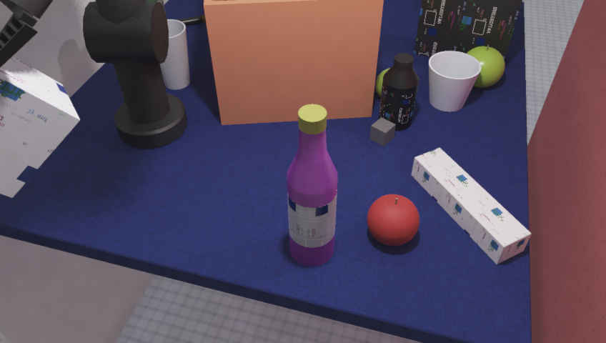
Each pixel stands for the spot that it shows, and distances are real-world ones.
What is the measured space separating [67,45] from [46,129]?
714mm

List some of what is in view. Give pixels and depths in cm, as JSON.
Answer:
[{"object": "cup", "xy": [450, 88], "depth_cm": 87.6}, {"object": "bottle", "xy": [399, 92], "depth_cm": 82.8}]

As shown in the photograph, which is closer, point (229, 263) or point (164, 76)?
point (229, 263)

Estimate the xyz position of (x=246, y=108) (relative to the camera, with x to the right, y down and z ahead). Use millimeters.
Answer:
(-94, -105, 880)

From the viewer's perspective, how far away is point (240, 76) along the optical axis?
0.83 metres

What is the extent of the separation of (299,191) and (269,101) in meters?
0.32

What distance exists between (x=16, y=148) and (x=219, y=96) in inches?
17.70

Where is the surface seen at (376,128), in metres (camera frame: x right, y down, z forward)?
(0.118, -0.069, 0.846)

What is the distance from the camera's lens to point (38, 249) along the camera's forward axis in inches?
43.16

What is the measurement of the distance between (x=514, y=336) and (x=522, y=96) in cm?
49.3

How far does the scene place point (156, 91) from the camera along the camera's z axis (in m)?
0.82

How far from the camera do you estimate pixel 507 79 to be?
989mm

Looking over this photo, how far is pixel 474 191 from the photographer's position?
730 mm

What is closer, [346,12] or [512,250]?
[512,250]

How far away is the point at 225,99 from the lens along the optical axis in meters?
0.86

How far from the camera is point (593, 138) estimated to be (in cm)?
93.1

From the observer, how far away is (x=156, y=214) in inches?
29.76

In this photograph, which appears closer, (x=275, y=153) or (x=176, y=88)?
(x=275, y=153)
